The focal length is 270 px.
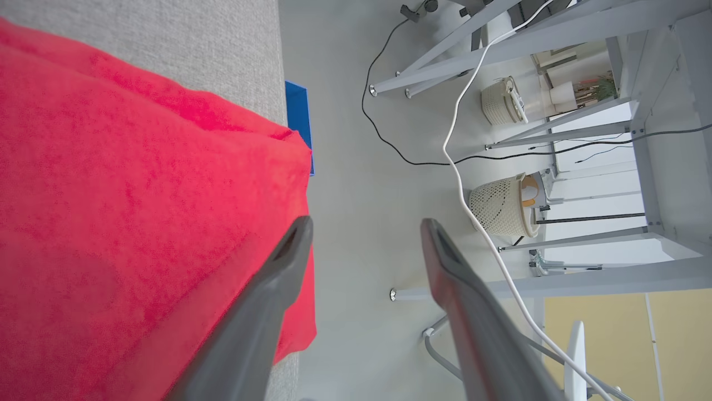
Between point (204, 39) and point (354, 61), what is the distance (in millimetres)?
907

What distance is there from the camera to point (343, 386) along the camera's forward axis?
0.727 m

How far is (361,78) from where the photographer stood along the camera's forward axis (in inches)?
38.73

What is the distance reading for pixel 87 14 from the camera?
0.365ft

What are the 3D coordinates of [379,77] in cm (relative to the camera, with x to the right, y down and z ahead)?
(9.6, -46.8, 105.5)

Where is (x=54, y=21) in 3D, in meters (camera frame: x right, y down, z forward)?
(-0.121, -0.071, 0.102)

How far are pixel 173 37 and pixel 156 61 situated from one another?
0.019 metres

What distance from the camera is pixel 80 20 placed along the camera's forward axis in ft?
0.357

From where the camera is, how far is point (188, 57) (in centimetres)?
14.7

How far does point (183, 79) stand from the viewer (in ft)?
0.471

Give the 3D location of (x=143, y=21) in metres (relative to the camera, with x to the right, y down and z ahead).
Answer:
(-0.104, -0.088, 0.130)

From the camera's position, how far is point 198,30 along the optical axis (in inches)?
6.04

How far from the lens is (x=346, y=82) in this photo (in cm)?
91.6

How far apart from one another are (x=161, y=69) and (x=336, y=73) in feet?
2.716

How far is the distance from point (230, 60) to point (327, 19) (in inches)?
34.80

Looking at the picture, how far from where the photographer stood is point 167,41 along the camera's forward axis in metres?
0.139
